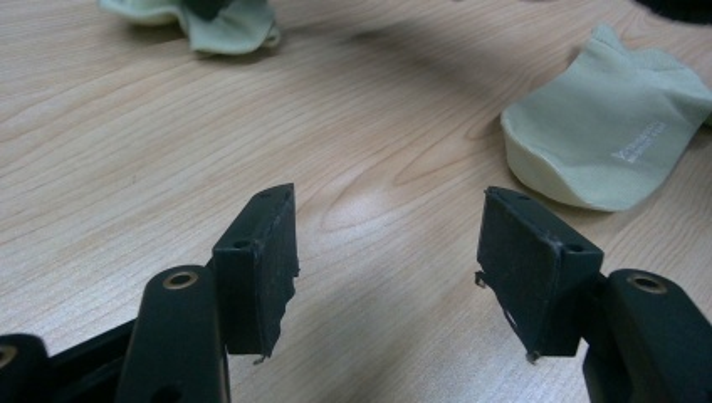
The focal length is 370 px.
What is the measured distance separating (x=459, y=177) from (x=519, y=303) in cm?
8.9

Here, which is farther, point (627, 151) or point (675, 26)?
point (675, 26)

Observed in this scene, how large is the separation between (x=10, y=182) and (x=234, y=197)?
8.1 cm

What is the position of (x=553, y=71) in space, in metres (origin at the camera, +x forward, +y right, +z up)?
(0.228, 0.124, 0.082)

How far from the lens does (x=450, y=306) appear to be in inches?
5.04

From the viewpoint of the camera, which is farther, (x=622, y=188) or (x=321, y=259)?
(x=622, y=188)

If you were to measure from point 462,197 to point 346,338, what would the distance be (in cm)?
7.8

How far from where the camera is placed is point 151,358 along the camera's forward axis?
0.05m

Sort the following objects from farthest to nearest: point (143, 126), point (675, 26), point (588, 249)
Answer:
1. point (675, 26)
2. point (143, 126)
3. point (588, 249)

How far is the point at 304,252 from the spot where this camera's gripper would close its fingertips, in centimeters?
3.6

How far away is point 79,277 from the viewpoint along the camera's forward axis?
118 millimetres

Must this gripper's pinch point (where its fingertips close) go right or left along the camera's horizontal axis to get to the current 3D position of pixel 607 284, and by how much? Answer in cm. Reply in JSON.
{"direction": "right", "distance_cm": 3.7}

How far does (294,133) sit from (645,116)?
0.656 feet

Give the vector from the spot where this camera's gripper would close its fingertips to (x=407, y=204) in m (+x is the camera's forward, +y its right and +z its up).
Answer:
(0.038, 0.012, 0.007)

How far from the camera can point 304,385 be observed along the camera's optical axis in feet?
0.35

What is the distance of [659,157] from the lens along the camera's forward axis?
18.5cm

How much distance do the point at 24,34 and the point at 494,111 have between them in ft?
0.81

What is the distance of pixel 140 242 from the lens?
0.13 m

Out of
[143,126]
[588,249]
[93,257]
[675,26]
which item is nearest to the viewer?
[588,249]

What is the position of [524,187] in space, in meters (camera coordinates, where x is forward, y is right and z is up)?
(0.165, 0.077, 0.007)

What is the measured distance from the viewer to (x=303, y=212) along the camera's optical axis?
143mm

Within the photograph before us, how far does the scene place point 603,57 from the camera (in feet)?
0.74

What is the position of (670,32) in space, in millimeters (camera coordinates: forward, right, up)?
(282, 245, 132)

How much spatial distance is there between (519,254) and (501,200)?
15 millimetres

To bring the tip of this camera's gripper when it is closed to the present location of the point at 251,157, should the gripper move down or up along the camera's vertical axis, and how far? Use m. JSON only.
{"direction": "up", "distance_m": 0.027}

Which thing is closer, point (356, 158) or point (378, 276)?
point (378, 276)

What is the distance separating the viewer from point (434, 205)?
0.15 metres
